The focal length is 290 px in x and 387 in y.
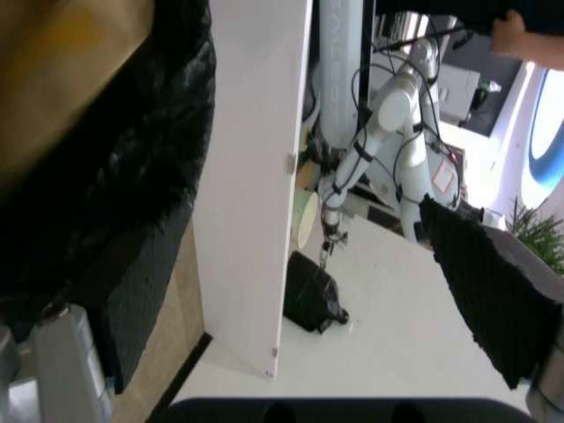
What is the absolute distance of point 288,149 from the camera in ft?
2.465

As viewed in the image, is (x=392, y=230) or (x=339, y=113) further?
(x=392, y=230)

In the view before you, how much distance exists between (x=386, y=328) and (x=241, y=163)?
1122 mm

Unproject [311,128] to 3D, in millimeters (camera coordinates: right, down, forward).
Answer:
(121, -262, 1193)

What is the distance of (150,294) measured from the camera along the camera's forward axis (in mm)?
91

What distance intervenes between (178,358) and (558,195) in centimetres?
645.3

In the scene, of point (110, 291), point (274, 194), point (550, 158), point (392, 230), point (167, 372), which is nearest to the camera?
point (110, 291)

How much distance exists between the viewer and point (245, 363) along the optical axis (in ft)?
4.376

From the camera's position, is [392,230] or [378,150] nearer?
[378,150]

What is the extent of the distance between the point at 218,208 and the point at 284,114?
37.5cm

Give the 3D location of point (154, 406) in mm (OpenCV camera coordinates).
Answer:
(-519, 597, 1162)

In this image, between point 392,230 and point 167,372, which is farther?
point 392,230

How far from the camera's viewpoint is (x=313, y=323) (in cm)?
145.4

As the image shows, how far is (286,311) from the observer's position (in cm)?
148.3

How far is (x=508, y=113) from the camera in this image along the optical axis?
17.479ft

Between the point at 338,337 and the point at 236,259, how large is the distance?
28.24 inches

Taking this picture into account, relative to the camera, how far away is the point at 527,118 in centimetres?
525.4

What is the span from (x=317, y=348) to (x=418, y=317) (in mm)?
601

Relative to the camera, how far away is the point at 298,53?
0.636m

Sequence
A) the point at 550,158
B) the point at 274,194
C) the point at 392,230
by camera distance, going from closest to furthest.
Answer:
the point at 274,194, the point at 392,230, the point at 550,158

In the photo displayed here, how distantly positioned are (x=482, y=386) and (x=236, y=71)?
1.536 meters

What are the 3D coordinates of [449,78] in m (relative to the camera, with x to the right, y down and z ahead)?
(1.360, -0.817, 2.313)

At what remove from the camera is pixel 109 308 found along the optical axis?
7.0 cm
